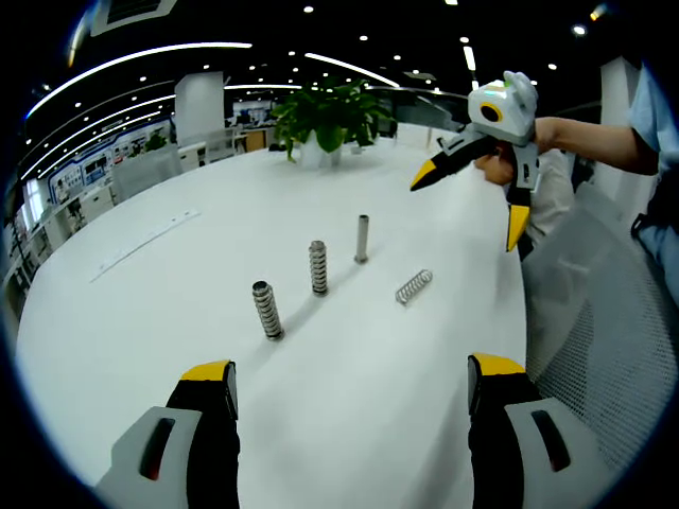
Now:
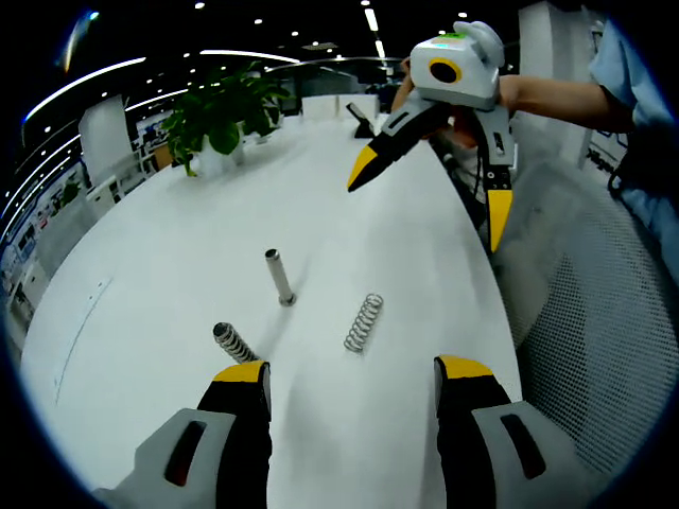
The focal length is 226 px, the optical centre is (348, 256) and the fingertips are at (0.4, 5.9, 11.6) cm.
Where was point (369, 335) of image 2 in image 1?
[414, 296]
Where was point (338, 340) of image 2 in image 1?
[392, 292]
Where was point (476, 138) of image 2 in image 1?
[514, 167]
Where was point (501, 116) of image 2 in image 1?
[531, 151]
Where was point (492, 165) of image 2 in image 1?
[518, 188]
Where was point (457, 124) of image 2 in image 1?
[502, 155]
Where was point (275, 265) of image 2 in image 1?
[364, 226]
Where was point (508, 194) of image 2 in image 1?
[525, 209]
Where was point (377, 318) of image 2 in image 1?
[423, 288]
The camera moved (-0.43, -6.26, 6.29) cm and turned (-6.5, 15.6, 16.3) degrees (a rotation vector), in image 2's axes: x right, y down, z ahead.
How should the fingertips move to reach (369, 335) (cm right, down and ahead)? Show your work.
Same point in image 1: (414, 296)
Lens distortion: small
Without the rotation = (414, 296) rotated by (6.5, -15.6, -16.3) degrees = (356, 258)
Shift in y = 258 − 335 = -77 px
Pixels from centre = 258 − 256 = 2 px
Depth = (focal length × move down − pixels from centre × move ahead) / shift = (226 × (-6.26) − 2 × 6.29) / (-77) = (-1414.76 − 12.58) / (-77) = -1427.34 / (-77) = 18.5 cm
Right of the camera ≈ 1.8 cm
Down from the camera ≈ 6.7 cm
From the fingertips = (right, down, depth) − fingertips = (1.8, 6.7, 18.5) − (0.4, 5.9, 11.6) = (1.4, 0.8, 6.9) cm
Would the fingertips close on that exact spot? no
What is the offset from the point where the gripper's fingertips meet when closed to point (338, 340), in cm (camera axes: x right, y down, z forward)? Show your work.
Same point in image 1: (392, 292)
Lens distortion: small
Without the rotation = (392, 292) rotated by (6.5, -15.6, -16.3) degrees = (335, 261)
Shift in y = 261 − 340 = -79 px
Pixels from centre = 261 − 256 = 5 px
Depth = (focal length × move down − pixels from centre × move ahead) / shift = (226 × (-6.26) − 5 × 6.29) / (-79) = (-1414.76 − 31.45) / (-79) = -1446.21 / (-79) = 18.3 cm
Right of the camera ≈ -0.8 cm
Down from the camera ≈ 7.1 cm
From the fingertips = (right, down, depth) − fingertips = (-0.8, 7.1, 18.3) − (0.4, 5.9, 11.6) = (-1.2, 1.2, 6.7) cm
Would the fingertips close on that exact spot? no
